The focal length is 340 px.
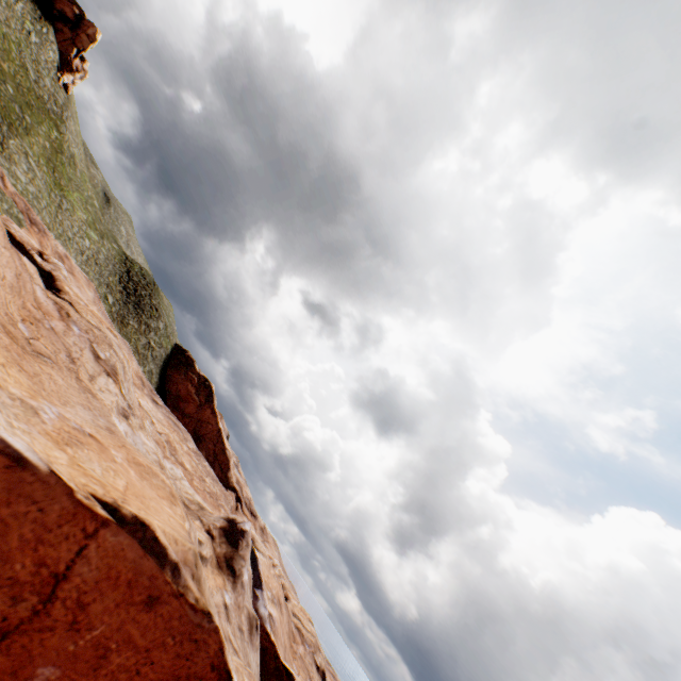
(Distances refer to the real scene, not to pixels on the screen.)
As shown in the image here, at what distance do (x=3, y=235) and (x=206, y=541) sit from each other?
66.6ft

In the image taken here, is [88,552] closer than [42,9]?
Yes

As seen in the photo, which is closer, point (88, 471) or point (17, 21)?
point (88, 471)

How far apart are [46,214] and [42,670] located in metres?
40.3

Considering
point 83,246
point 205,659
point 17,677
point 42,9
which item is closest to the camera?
point 17,677

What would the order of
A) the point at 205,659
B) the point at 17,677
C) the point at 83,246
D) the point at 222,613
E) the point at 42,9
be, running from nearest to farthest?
the point at 17,677, the point at 205,659, the point at 222,613, the point at 83,246, the point at 42,9

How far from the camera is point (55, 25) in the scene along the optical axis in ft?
170

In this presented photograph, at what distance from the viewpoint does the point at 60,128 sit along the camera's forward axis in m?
47.0

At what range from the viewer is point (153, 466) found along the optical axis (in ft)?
48.3

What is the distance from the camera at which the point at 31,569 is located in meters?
7.85

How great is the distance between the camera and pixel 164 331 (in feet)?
178

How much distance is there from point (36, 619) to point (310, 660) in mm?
38548

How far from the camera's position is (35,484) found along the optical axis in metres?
7.90

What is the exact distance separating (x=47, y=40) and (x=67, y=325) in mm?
59950

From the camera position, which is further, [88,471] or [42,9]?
[42,9]

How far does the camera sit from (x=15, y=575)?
7707 millimetres

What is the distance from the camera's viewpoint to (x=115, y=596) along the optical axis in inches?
341

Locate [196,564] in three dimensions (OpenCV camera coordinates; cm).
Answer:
(-455, 706, 1073)

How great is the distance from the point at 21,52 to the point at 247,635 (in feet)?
223

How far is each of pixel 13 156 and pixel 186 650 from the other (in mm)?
42986

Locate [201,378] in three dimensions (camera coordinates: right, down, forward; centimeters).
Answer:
(-2316, 630, 5678)

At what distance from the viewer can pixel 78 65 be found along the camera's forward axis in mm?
56062

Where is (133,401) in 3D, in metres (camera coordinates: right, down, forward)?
(-14.11, 4.17, 23.22)
